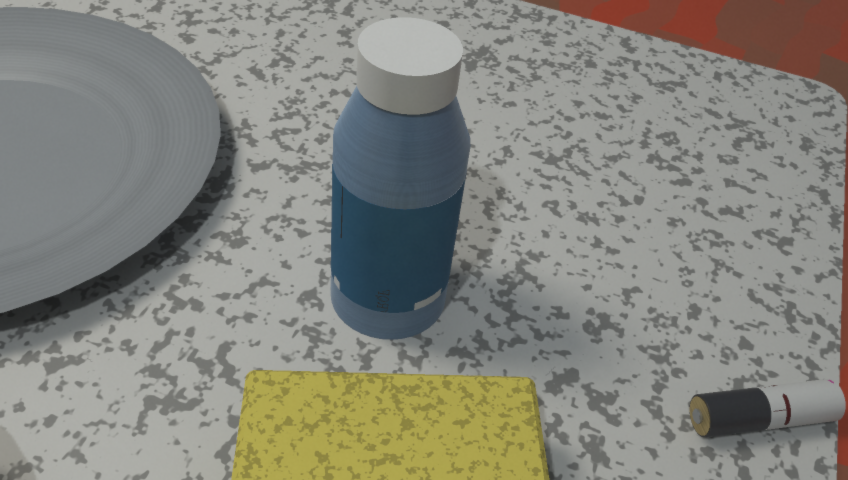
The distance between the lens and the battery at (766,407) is twenty-eight centimetres.
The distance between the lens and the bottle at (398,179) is twenty-five centimetres.
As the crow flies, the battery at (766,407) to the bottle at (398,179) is fourteen centimetres.
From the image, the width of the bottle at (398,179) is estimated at four centimetres.
